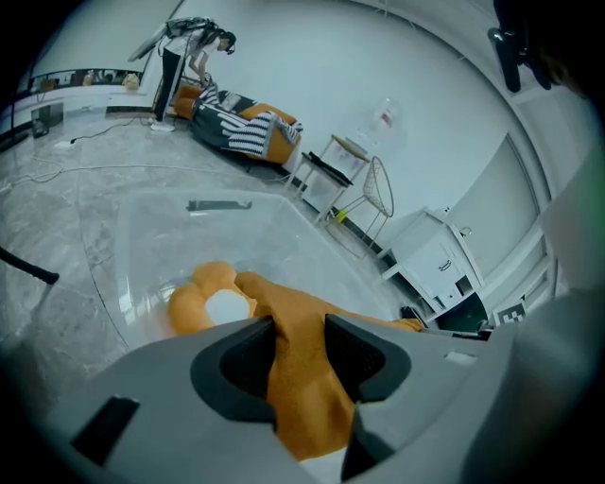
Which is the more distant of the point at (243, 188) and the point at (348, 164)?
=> The point at (348, 164) sits farther back.
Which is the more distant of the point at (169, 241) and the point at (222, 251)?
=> The point at (222, 251) sits farther back.
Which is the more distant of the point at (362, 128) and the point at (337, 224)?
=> The point at (337, 224) sits farther back.
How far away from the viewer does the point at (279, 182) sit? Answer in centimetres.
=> Somewhere near 144.9 cm.
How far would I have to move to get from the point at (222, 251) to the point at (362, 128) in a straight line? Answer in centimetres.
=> That's roughly 151.6 cm.
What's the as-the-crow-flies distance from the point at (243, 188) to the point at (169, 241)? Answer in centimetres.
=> Straight line: 78.7 cm.
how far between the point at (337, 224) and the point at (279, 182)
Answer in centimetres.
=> approx 78.2 cm
